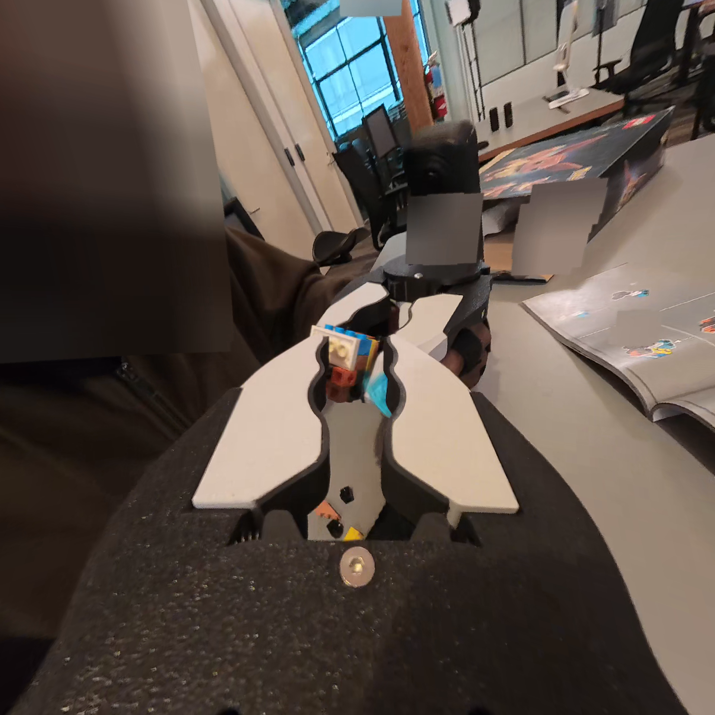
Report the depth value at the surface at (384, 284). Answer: 22.3 cm.
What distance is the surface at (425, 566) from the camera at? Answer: 5.0 cm.
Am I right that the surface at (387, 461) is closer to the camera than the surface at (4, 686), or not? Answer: Yes.
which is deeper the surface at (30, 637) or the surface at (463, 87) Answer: The surface at (463, 87).
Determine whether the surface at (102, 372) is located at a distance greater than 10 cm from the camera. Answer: Yes.
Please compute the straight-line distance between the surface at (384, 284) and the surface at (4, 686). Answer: 35.6 cm.
